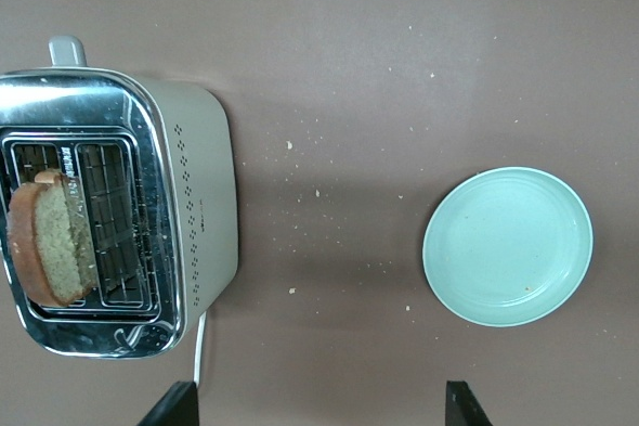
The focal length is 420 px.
Tell me the horizontal and vertical moves to align the end effector with the toaster near [120, 210]. Report lengths in millimeters. Just the number. Count right and up as positive. -196, 62
Tool tip moves 400mm along its heading. Still short of the toaster near [120, 210] afterwards? Reply YES or NO. NO.
